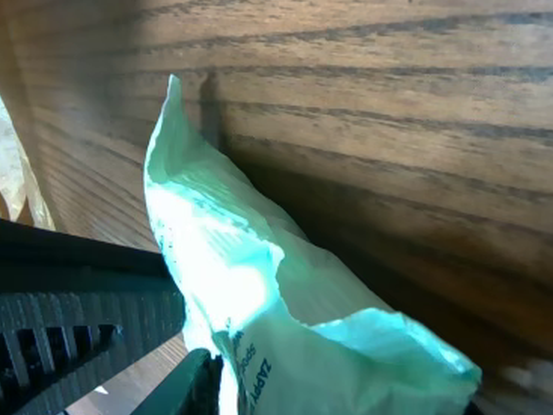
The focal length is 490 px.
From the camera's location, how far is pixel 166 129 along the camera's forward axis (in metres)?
0.10

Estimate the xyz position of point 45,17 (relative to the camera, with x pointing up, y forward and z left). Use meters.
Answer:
(0.057, 0.151, 0.068)

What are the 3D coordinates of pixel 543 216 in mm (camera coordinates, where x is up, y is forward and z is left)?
(-1, 62, -36)

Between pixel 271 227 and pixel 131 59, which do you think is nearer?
pixel 271 227

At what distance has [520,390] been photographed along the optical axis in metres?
0.08

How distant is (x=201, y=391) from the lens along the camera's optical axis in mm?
70

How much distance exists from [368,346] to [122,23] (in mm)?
96

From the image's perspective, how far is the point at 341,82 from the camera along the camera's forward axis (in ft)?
0.26

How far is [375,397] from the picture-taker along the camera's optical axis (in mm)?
63

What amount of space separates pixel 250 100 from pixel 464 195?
0.153 feet

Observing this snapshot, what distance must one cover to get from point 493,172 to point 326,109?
1.20 inches

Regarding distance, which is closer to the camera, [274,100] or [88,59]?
[274,100]

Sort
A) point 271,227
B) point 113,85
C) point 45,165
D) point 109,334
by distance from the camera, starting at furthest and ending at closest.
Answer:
point 45,165 → point 113,85 → point 109,334 → point 271,227

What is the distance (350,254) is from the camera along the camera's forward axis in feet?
0.31

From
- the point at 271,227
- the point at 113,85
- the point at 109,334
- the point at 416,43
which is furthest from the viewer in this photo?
the point at 113,85

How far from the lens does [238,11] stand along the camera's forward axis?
0.09 m

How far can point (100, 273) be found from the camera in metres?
0.11

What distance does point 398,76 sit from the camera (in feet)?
0.23

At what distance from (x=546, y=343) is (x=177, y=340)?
0.484 feet

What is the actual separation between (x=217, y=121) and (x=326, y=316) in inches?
2.10

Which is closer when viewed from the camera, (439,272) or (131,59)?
(439,272)

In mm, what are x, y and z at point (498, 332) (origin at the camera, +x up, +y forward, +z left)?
(-20, 76, -36)
